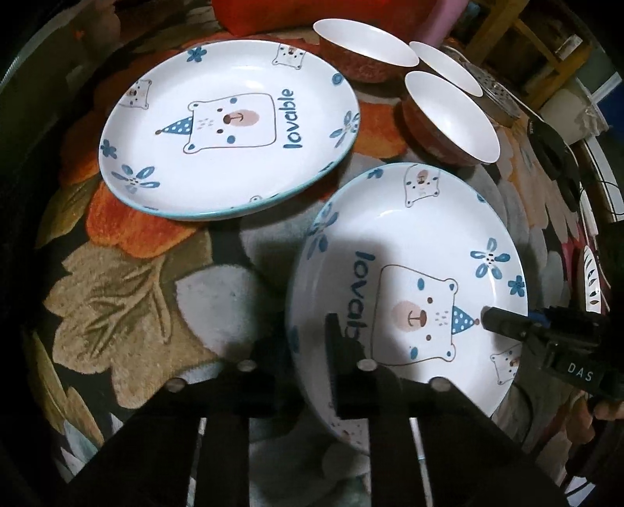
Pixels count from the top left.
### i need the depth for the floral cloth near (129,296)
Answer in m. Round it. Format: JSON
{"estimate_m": 0.12}

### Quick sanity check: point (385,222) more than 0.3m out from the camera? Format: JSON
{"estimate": false}

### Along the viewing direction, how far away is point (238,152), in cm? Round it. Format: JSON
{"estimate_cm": 15}

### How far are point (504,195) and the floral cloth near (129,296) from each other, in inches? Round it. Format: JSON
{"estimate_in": 15}

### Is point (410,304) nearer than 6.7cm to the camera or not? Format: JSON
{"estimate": false}

